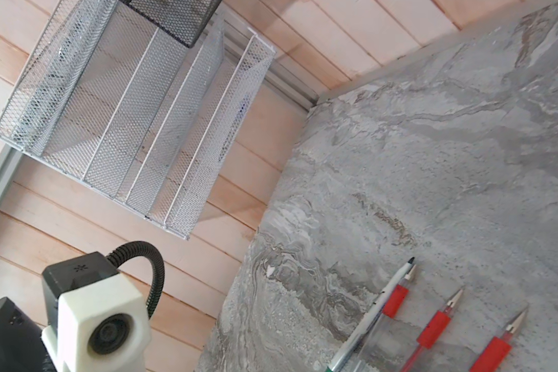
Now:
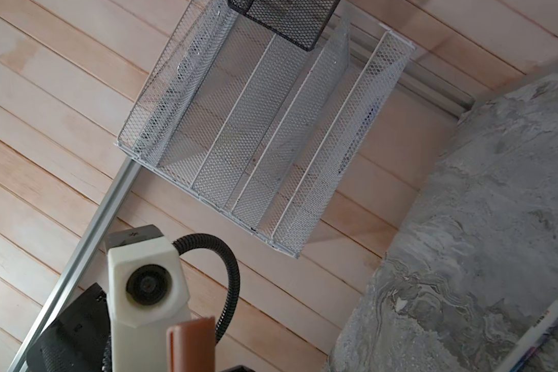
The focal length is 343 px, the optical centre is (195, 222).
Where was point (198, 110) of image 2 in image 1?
[83, 96]
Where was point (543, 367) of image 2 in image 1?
[360, 310]
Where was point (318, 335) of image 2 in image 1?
[207, 303]
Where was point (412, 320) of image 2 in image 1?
[279, 283]
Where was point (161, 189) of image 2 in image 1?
[47, 177]
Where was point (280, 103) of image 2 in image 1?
[165, 92]
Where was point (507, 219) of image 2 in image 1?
[340, 200]
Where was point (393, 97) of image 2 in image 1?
[261, 91]
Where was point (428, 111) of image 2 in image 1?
[288, 104]
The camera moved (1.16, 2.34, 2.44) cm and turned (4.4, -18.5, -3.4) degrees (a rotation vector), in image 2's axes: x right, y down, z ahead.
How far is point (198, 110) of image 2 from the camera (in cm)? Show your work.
In image 1: (83, 96)
Lens distortion: small, but non-square pixels can throw off triangulation
Depth by eye ≈ 56.7 cm
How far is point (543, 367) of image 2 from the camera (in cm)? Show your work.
In image 1: (360, 310)
Lens distortion: small, but non-square pixels can throw off triangulation
Depth by eye ≈ 25.3 cm
